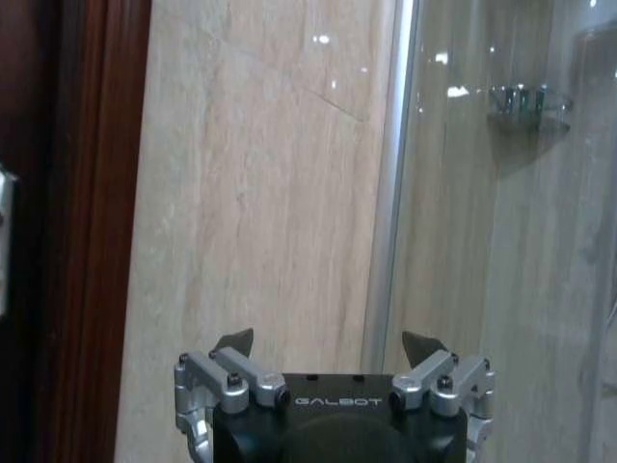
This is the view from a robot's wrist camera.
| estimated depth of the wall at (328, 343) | 59.9 centimeters. |
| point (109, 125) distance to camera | 33.7 centimeters. |
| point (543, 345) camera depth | 108.0 centimeters. |
